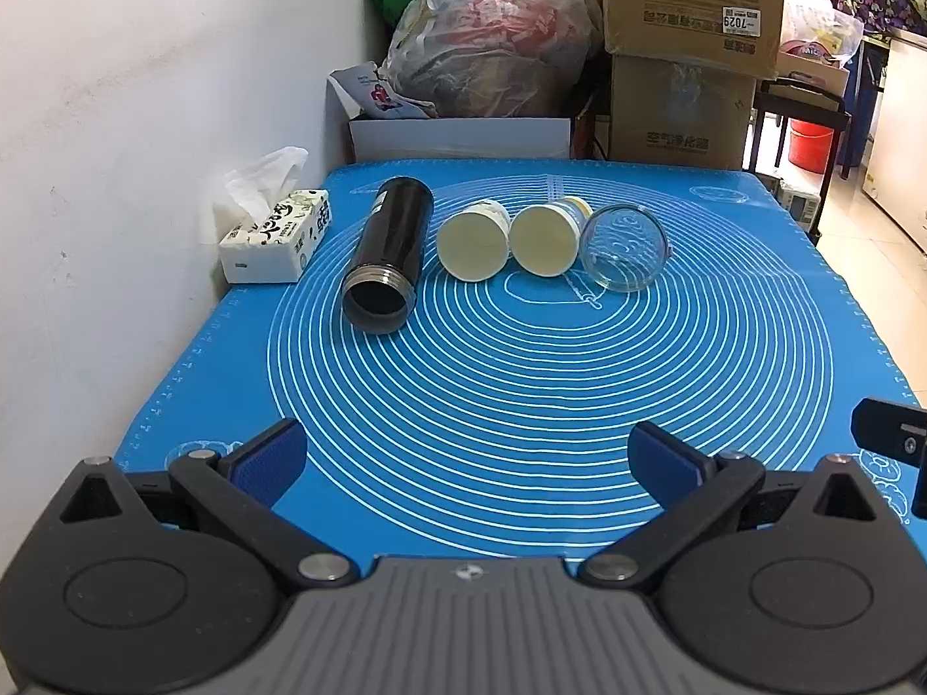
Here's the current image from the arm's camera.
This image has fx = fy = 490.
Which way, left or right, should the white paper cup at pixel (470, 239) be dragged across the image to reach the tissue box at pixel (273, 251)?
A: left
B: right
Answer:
A
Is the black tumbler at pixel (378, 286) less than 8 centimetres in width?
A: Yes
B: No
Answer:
A
